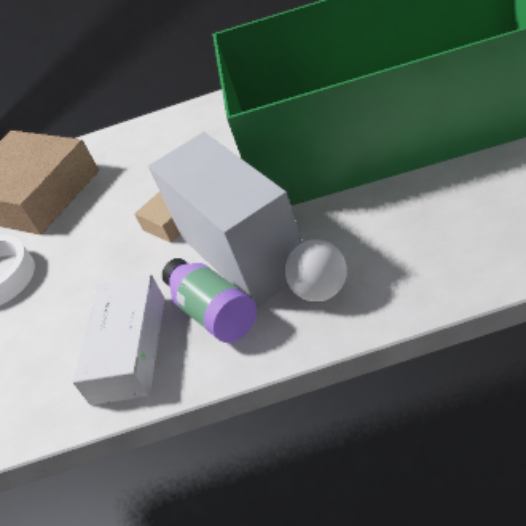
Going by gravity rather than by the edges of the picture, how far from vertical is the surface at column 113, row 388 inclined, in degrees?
0
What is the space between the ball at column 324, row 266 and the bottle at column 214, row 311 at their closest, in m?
0.035
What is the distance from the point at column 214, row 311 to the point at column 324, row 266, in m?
0.105
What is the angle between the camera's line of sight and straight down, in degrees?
48
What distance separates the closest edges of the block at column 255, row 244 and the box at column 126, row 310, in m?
0.058
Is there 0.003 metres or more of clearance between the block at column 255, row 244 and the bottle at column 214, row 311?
Yep
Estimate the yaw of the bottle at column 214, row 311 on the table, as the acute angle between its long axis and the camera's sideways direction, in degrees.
51
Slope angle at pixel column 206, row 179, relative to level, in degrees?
0
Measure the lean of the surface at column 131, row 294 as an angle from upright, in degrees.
90
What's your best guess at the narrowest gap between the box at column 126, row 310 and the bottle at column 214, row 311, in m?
0.007
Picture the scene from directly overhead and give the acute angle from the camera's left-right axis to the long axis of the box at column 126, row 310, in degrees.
88
